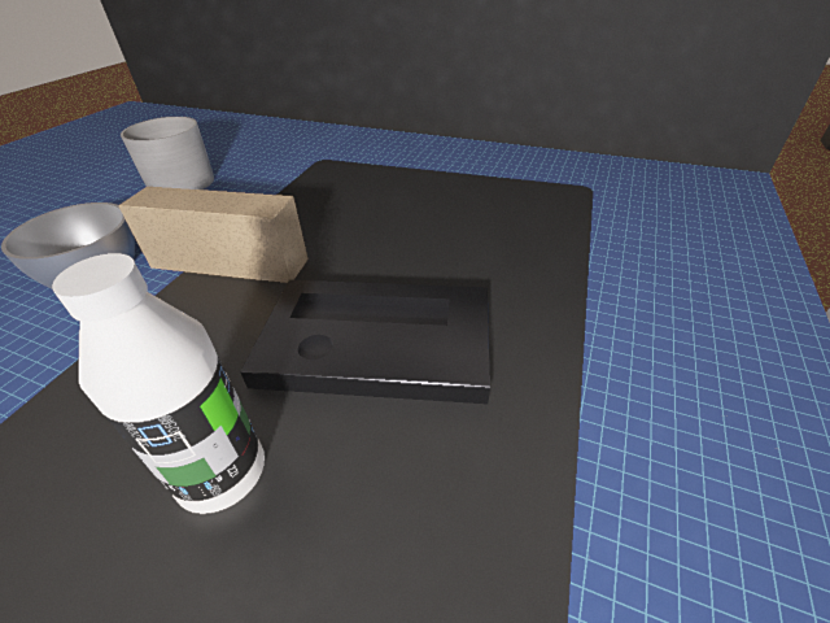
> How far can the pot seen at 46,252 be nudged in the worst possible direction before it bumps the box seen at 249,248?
1.8 centimeters
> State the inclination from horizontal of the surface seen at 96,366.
64°
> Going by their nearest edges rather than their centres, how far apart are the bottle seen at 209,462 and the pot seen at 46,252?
24.4 centimeters
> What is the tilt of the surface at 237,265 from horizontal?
90°
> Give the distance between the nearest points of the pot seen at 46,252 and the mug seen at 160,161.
10.4 centimeters
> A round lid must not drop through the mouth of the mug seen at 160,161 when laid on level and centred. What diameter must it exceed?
8.7 centimeters
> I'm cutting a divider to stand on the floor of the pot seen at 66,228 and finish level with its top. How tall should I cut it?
4.1 centimeters
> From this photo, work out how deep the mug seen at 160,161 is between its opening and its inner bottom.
7.3 centimeters
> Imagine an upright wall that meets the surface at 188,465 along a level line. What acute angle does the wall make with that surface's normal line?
90°
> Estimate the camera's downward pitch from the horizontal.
41°
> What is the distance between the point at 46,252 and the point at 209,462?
39.4 centimeters
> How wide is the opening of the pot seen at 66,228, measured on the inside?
10.2 centimeters
